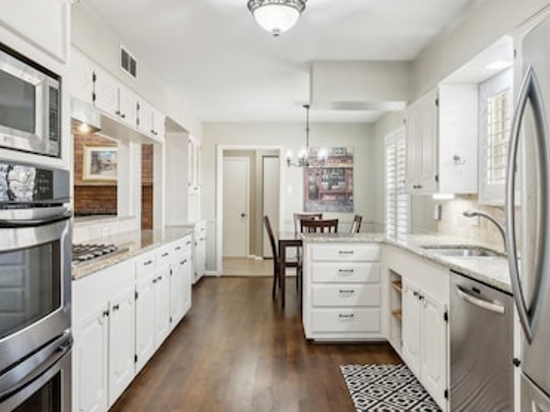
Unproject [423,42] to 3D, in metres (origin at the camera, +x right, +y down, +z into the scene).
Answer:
(1.22, -1.35, 3.39)

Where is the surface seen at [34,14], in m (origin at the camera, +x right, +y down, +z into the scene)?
(-0.93, -0.74, 1.60)

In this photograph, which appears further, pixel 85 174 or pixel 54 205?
pixel 85 174

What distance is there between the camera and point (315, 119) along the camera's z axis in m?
6.80

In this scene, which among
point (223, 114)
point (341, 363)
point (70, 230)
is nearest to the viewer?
point (70, 230)

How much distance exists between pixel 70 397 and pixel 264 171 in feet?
21.9

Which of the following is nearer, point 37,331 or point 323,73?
point 37,331

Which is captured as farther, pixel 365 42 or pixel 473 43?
pixel 365 42

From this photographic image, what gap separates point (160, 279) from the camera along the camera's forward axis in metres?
3.34

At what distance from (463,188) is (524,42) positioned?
2060 mm

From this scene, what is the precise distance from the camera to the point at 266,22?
7.75 feet

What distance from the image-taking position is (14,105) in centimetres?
150

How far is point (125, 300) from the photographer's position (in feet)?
8.40

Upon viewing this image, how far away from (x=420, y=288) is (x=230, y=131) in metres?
4.91

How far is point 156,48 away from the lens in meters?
3.50

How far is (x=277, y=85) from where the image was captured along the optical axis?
4.70 m

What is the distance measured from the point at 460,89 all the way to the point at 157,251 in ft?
8.69

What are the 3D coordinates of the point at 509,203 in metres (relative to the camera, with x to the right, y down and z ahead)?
(0.72, -0.01, 1.28)

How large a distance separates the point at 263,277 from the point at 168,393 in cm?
389

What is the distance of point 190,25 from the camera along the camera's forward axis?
302 cm

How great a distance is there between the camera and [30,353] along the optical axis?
5.07 ft

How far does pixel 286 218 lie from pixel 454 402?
16.7 feet

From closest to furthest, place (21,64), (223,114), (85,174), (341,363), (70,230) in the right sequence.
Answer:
(21,64)
(70,230)
(341,363)
(85,174)
(223,114)
